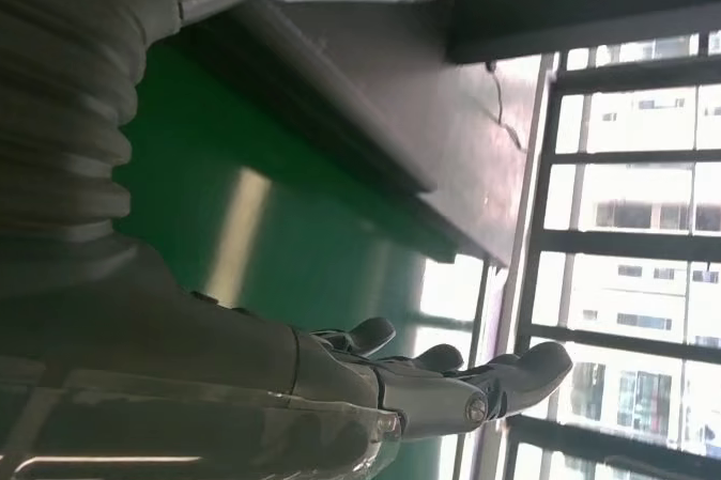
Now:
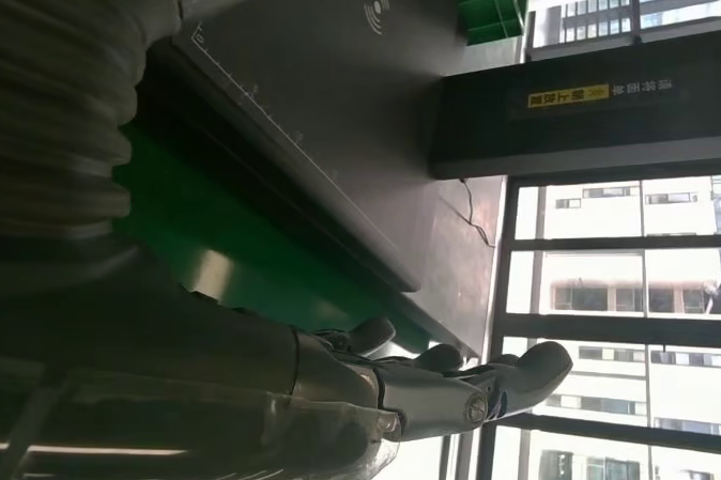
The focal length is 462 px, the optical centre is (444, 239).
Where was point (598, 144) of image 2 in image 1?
[649, 14]
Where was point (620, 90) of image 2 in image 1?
out of view
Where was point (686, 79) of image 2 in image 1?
out of view
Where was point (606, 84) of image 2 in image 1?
out of view
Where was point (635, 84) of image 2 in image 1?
out of view
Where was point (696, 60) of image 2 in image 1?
out of view
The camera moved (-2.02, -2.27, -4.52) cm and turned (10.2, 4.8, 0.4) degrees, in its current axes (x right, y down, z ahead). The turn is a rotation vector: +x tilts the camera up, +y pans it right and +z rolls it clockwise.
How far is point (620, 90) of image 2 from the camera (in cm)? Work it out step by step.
Same point in image 1: out of view, so can't triangulate
Estimated depth ≈ 49.9 cm
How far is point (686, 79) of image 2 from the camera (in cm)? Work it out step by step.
Same point in image 1: out of view, so can't triangulate
Estimated depth ≈ 47.7 cm
